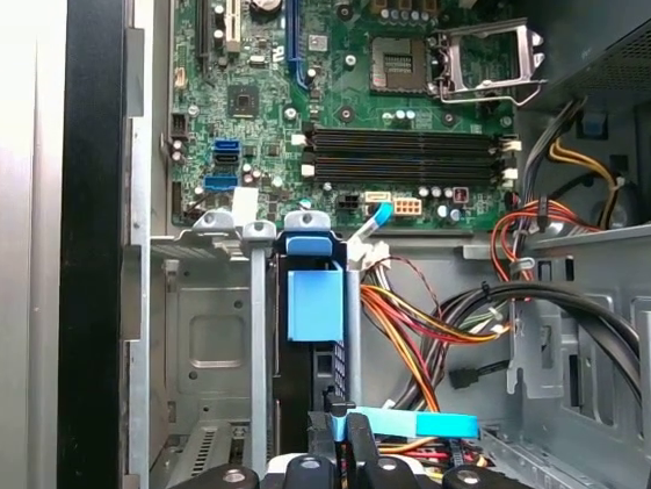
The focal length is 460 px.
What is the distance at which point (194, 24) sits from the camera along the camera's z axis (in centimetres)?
31.1

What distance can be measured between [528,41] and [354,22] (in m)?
0.120

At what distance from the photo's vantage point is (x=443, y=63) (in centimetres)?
33.1

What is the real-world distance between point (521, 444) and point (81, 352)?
296mm

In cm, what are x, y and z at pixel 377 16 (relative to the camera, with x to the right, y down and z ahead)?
(3.7, -16.2, 33.1)

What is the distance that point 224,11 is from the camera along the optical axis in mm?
311

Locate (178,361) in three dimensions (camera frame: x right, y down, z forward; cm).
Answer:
(-10.0, 8.0, 30.6)

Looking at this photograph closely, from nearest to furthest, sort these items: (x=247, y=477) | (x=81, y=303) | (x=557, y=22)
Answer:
(x=247, y=477)
(x=81, y=303)
(x=557, y=22)

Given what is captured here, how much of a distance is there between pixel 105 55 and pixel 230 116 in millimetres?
161

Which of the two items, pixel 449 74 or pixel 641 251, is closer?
pixel 641 251

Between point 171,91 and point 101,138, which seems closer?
point 101,138

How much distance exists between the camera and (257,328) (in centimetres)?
16.9

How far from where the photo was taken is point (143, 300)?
15.2 centimetres

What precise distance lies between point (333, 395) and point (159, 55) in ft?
0.777

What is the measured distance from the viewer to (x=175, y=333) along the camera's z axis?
308mm

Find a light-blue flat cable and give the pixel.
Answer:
(414, 426)

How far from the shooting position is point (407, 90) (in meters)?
0.327

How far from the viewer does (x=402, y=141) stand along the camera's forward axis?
322 millimetres
